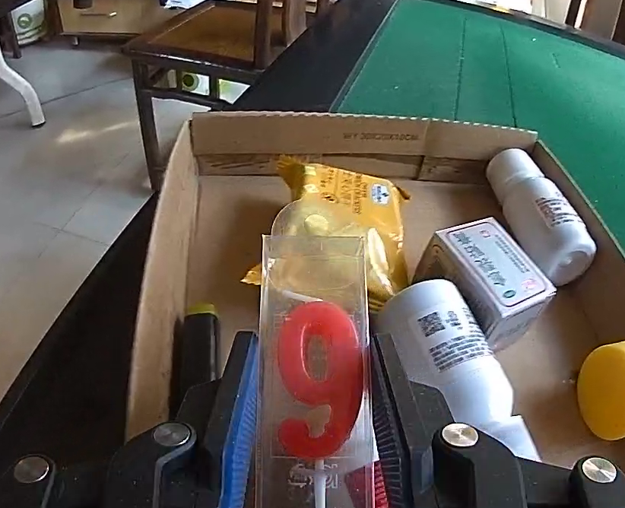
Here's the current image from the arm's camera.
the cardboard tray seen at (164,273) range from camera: 7 in.
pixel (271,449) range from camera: 4 in.
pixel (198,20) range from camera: 46 in.
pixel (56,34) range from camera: 88 in.
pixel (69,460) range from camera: 6 in.
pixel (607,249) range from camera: 8 in.
